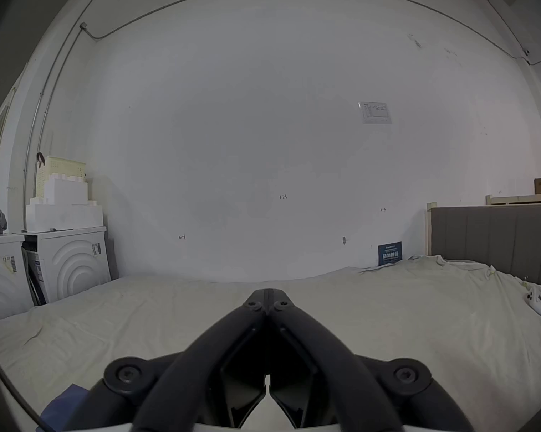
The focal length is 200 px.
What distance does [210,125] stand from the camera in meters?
1.165

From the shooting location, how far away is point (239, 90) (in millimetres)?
1147

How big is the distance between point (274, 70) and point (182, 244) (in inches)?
51.38

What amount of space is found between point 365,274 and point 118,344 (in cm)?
111.5

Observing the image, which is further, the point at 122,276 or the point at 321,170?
the point at 122,276

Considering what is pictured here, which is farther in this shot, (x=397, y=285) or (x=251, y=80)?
(x=251, y=80)

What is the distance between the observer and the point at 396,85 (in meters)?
1.085

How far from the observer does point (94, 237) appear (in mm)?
1000

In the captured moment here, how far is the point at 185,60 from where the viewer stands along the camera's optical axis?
115.6 cm

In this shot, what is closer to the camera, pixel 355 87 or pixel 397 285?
pixel 397 285

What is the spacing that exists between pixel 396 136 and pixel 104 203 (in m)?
2.188

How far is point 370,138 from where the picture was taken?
111.7 cm

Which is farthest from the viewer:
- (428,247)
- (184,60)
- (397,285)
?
(184,60)

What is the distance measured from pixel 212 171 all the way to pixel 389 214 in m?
1.128

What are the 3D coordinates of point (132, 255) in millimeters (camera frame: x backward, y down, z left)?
(-1221, 300, 990)

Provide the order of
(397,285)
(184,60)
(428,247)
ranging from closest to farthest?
(397,285) < (428,247) < (184,60)

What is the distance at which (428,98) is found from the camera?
1.069 metres

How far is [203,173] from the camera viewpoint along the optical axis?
1.176 m

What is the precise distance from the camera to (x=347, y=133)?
1.124m

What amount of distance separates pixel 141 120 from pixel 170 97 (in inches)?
11.08

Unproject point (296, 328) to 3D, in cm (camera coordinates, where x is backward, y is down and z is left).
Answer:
(-7.5, 4.6, -1.1)

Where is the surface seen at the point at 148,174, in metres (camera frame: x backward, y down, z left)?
(-1.199, -0.275, 0.836)

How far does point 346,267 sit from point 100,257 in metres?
1.596
